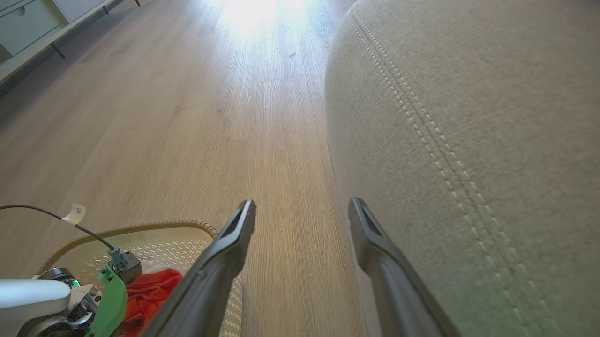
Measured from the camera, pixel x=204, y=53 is 1.052 meters away.
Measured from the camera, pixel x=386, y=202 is 0.153 meters away.
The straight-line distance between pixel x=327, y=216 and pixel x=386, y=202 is 0.321 meters.
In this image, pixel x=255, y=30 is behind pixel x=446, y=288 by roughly 1.014 meters.
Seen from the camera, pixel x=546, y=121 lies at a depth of 0.092 meters.
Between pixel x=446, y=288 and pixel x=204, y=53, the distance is 1.218 meters.
